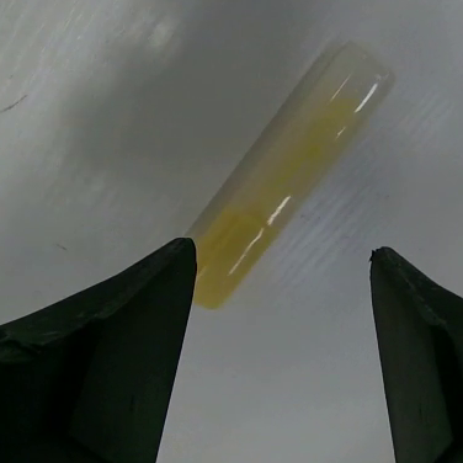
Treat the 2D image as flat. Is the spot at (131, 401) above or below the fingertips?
Below.
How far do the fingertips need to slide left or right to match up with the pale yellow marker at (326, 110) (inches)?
0.6 inches to the right.
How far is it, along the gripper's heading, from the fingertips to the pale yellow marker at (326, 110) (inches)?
2.4 inches.
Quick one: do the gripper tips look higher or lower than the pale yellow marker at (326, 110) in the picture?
Lower.
